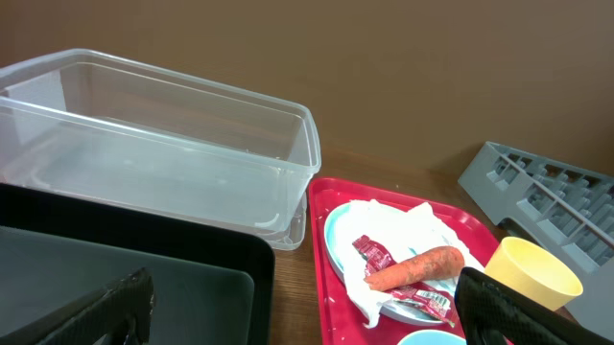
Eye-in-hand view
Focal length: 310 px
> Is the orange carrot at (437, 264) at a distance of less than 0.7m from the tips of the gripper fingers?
yes
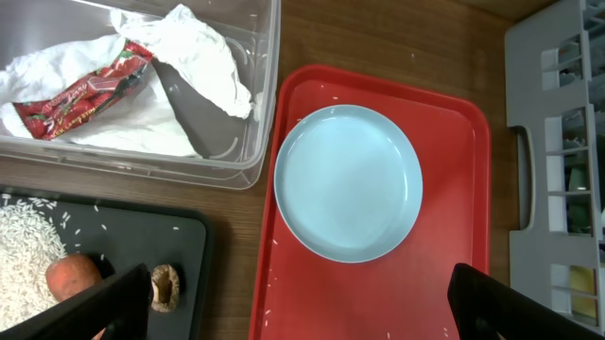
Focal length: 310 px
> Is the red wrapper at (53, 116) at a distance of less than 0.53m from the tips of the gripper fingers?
yes
